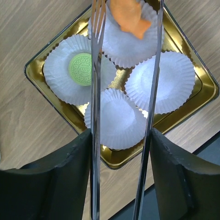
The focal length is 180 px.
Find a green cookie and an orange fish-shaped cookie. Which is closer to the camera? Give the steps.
Green cookie: at (81, 69), depth ≈ 23.9 cm
Orange fish-shaped cookie: at (130, 16), depth ≈ 21.0 cm
Comparison: 21.0 < 23.9
Closer to the camera: orange fish-shaped cookie
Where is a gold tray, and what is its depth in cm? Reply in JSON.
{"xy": [199, 87], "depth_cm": 24.6}
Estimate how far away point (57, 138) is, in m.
0.277
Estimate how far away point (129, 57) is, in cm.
23.0
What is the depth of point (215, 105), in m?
0.267
